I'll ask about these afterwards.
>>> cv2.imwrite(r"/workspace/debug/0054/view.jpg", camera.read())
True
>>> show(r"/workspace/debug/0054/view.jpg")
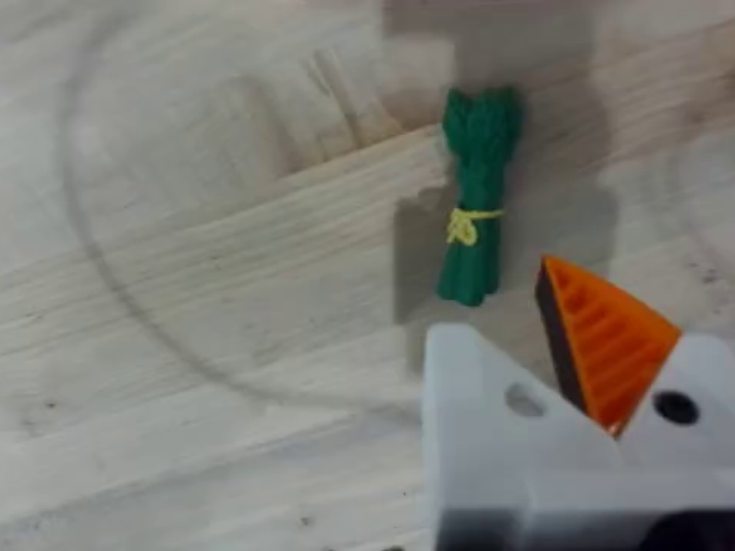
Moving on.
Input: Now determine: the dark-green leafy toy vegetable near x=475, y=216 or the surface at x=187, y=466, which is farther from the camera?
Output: surface at x=187, y=466
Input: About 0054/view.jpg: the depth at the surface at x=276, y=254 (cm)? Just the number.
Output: 27.9
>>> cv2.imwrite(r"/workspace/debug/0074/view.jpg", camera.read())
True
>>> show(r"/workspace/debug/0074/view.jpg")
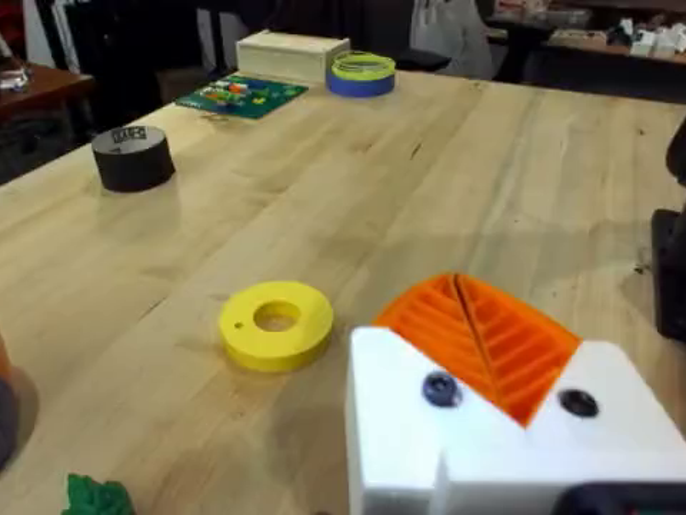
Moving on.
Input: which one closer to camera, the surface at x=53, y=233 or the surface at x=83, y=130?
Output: surface at x=53, y=233
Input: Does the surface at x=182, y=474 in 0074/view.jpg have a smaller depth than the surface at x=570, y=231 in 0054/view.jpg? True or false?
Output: False.
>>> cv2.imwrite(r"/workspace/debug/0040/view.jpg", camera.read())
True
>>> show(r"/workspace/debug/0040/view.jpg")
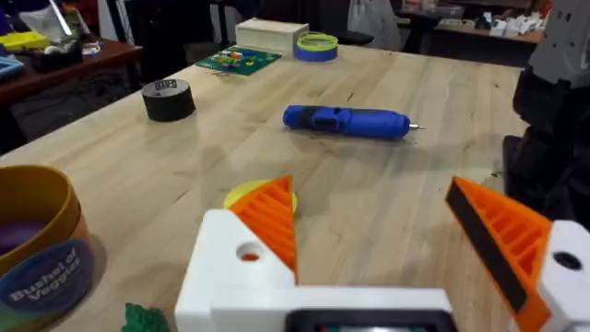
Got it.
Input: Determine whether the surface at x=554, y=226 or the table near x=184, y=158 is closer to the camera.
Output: surface at x=554, y=226
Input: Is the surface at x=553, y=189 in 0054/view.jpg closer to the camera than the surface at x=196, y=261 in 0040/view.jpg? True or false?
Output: False.
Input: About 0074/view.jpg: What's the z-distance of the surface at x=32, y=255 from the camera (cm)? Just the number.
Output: 50.1
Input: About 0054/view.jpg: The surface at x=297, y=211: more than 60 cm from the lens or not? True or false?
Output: False.
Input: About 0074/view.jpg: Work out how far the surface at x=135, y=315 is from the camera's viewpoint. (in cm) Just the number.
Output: 43.1
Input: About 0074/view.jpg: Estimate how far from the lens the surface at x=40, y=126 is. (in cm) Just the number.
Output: 332.4
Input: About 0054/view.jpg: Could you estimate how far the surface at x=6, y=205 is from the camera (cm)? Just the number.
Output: 27.8
